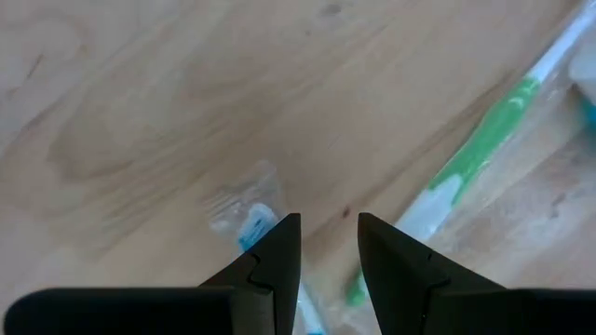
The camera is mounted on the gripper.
The sideways and vertical offset from the gripper's axis to the blue wrapped brush @ (249, 223) is 0.030 m to the left and 0.003 m down.
The approach depth from the fingertips to the blue wrapped brush @ (249, 223) is about 0.006 m.
